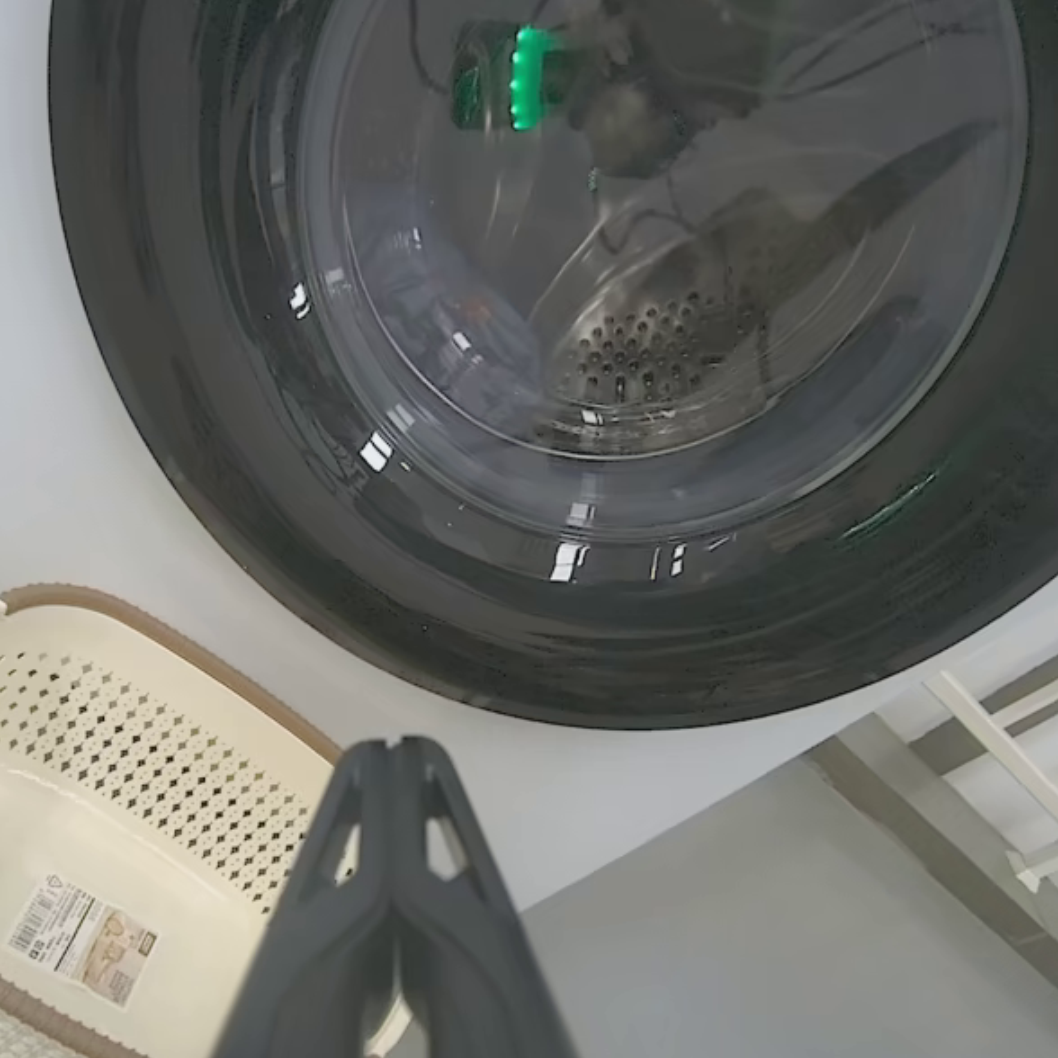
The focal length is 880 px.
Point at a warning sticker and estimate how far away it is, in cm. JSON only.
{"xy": [81, 934], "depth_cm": 48.3}
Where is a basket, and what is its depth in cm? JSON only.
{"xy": [72, 785], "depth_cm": 53.0}
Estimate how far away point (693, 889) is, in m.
0.94
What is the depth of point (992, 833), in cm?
142.6
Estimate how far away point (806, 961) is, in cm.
100.7
